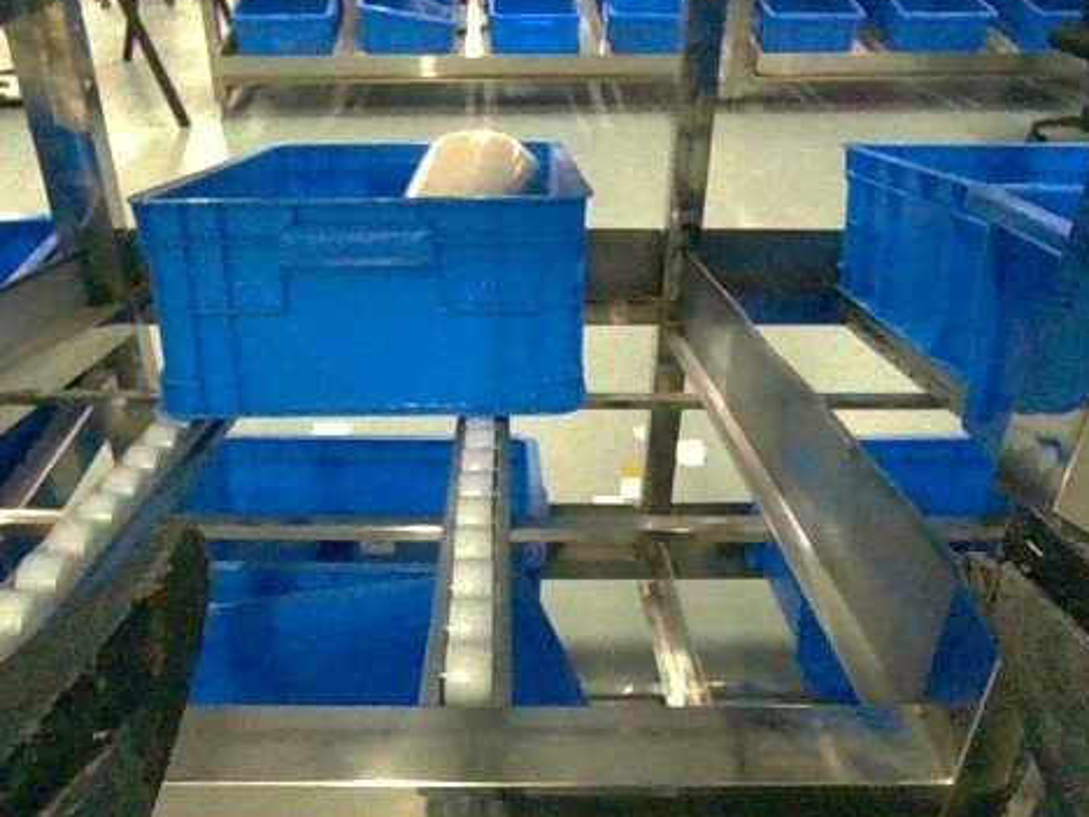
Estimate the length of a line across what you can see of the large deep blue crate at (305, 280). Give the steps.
True size ≈ 29.9 cm
Edges: (153, 283), (581, 276)
Size in pixels = √((581 − 153)² + (283 − 276)²) = 428 px
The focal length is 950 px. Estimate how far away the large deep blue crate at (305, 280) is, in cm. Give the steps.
Distance = focal length × true size / size in pixels = 950 × 29.9 / 428 = 66.4 cm
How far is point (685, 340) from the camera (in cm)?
101.9
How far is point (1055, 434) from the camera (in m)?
0.312
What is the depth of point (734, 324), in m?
0.814
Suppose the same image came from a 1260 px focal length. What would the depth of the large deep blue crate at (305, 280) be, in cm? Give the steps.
Distance = focal length × true size / size in pixels = 1260 × 29.9 / 428 = 88.0 cm
